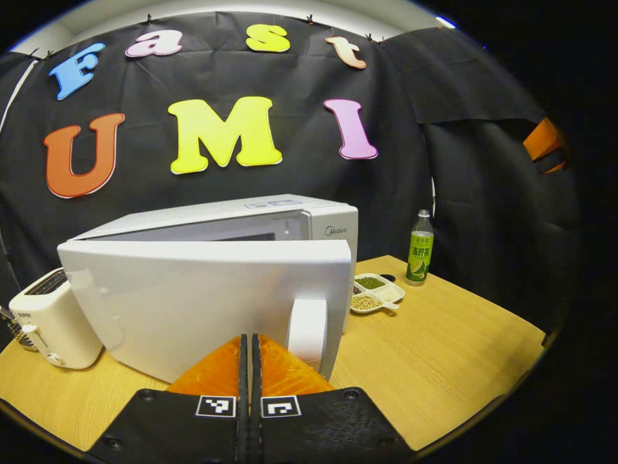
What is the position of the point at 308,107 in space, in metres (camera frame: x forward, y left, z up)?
(0.689, -0.026, 0.496)

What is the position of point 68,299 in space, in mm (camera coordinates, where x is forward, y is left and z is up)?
(165, 337, -110)

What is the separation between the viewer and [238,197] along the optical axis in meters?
0.633

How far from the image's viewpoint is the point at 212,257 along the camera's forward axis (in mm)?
128

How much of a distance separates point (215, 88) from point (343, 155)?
1.655 ft

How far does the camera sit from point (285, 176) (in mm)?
685

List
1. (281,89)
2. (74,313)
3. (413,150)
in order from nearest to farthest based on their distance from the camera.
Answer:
(74,313)
(281,89)
(413,150)

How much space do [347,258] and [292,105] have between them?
0.744 meters

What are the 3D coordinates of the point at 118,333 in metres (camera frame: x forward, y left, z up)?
(0.160, 0.208, -0.134)

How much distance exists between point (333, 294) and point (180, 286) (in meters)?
0.105

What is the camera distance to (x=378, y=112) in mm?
759

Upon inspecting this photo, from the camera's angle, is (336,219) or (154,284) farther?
(336,219)

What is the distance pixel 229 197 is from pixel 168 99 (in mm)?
427

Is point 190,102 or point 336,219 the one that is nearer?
point 336,219

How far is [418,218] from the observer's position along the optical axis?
501 millimetres

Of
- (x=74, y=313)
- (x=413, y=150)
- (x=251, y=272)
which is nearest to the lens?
(x=251, y=272)

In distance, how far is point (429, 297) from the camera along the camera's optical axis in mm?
463

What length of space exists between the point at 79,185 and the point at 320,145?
0.779 meters

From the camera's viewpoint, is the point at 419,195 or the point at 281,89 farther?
the point at 419,195

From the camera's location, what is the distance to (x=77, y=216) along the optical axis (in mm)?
378

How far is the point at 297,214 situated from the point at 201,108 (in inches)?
22.48

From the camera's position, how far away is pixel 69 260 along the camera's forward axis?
130 mm

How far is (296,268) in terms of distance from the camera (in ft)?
0.427
